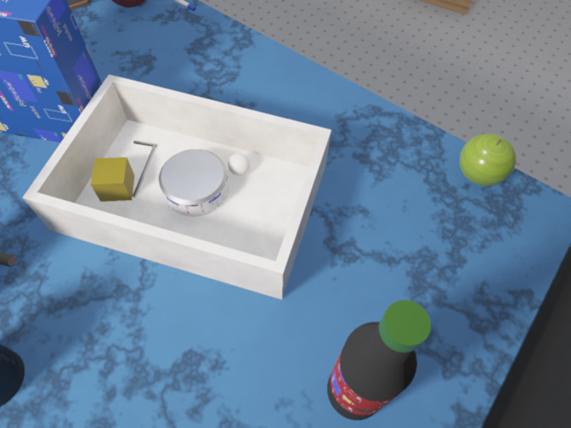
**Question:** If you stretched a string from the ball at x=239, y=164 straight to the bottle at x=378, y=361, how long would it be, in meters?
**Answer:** 0.34

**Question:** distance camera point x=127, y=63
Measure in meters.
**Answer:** 0.74

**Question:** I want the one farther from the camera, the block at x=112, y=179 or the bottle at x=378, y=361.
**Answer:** block

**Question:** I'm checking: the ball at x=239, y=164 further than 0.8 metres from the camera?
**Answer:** Nope.

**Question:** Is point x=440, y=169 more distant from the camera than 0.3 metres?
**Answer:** Yep.

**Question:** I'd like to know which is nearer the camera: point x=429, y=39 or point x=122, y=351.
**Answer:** point x=122, y=351

